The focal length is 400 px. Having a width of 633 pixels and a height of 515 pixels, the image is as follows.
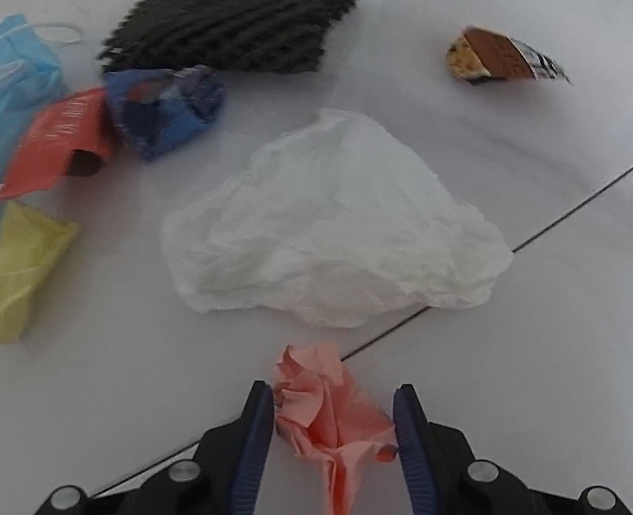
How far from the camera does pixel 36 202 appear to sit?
0.16m

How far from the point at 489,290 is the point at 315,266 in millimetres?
65

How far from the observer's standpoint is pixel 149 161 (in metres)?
0.16

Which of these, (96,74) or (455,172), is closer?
(455,172)

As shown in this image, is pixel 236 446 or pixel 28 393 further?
pixel 28 393

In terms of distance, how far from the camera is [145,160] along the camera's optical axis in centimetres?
16.3

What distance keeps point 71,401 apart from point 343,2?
0.750ft

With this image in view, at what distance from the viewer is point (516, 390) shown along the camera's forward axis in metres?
0.13

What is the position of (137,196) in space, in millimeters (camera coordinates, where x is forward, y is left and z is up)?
(157, 75, 27)

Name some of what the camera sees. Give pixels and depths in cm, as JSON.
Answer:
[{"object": "dark blue wrapper", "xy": [163, 106], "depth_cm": 15.2}, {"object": "brown snack wrapper", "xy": [502, 61], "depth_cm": 16.9}, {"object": "crumpled white tissue", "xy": [339, 230], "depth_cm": 14.2}, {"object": "red wrapper", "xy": [58, 145], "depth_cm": 12.9}, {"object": "yellow scrap", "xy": [13, 276], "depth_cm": 12.4}, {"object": "crumpled pink paper", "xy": [332, 413], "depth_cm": 10.6}]

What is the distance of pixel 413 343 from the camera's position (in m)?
0.14

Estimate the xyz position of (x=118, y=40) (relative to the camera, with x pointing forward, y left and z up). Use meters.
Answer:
(0.167, 0.102, 0.115)

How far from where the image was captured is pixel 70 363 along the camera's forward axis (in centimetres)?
13.0

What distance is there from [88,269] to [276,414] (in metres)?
0.10

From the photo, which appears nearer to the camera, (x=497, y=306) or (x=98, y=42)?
(x=497, y=306)

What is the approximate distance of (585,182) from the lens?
168 mm

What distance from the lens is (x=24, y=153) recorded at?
0.13 m

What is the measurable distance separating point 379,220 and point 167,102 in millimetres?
100
